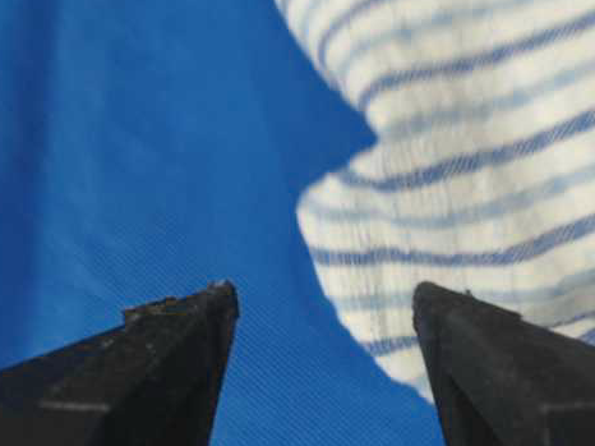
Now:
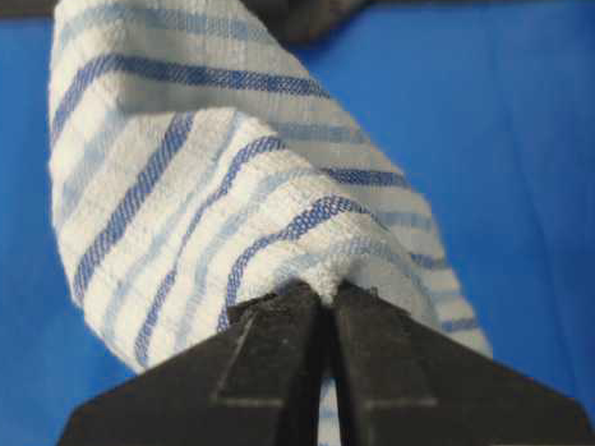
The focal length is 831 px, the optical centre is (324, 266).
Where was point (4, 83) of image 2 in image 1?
out of view
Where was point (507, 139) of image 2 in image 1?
out of view
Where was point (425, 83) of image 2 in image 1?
out of view
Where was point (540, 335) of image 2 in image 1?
out of view
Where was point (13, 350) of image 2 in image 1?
out of view
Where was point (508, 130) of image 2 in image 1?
out of view
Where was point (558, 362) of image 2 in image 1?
out of view
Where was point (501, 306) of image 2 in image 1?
out of view
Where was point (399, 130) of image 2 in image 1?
out of view
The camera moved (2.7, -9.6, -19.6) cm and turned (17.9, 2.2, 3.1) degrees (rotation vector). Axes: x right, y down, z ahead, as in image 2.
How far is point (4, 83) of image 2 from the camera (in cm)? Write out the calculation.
In image 1: out of view, so can't triangulate
Depth ≈ 50.8 cm
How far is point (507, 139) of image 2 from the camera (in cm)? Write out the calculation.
In image 1: out of view, so can't triangulate
Depth ≈ 48.8 cm
